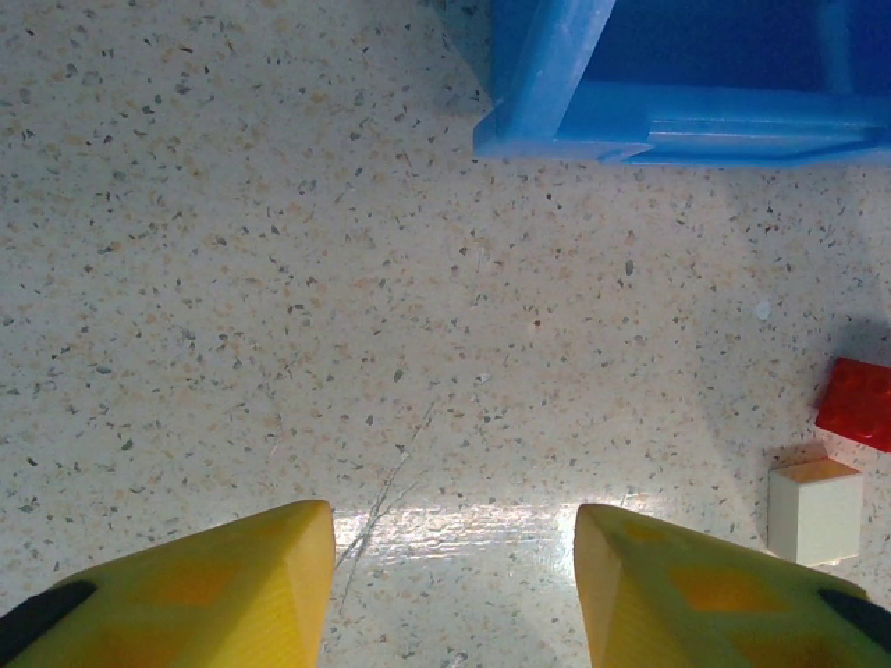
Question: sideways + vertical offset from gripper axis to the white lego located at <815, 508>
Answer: right 14.9 centimeters, down 9.1 centimeters

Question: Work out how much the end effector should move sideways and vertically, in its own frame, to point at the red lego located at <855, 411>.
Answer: right 16.1 centimeters, down 5.3 centimeters

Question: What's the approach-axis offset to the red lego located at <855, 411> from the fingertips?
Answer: about 11.3 centimeters

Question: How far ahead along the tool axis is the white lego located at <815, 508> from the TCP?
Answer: about 9.9 centimeters

